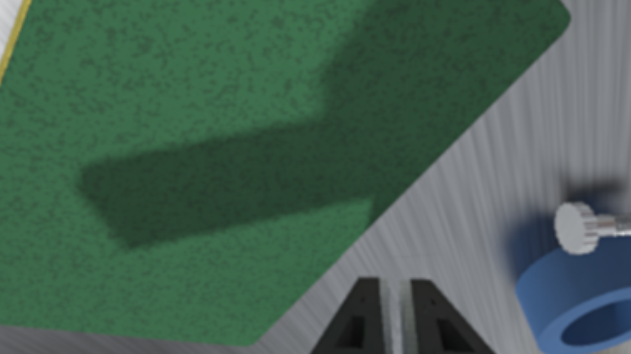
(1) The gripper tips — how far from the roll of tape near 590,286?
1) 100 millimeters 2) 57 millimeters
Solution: 1
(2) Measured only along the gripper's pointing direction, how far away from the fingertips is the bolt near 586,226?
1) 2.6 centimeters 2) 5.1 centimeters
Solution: 2
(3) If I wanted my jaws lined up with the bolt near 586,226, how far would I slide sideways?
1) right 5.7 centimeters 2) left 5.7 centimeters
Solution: 1
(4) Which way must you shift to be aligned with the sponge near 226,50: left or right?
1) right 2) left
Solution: 2
